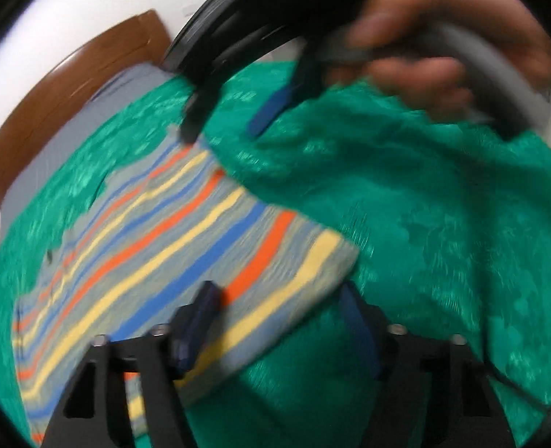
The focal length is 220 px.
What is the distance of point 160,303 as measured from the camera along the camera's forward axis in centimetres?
10.7

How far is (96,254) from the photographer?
13.7 centimetres

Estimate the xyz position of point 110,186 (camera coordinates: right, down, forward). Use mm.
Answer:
(-178, -41, 192)

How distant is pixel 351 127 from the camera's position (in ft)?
0.580

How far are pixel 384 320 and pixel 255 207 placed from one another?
0.093 metres

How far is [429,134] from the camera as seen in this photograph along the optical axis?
0.152 m

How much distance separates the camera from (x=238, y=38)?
82 mm

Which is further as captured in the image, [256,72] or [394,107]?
[256,72]

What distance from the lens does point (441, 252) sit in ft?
0.311

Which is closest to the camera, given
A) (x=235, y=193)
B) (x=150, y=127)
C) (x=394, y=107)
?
(x=235, y=193)

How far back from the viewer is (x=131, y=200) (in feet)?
0.541

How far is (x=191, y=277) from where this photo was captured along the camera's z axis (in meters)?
0.114

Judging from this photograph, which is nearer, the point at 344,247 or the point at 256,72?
the point at 344,247

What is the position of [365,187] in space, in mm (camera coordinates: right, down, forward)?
(57, -23, 134)

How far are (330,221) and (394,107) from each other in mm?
158

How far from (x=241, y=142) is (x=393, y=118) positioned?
14.5 centimetres

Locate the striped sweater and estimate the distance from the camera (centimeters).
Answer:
[164,247], 12.8 centimeters

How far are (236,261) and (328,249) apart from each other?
4.7 cm
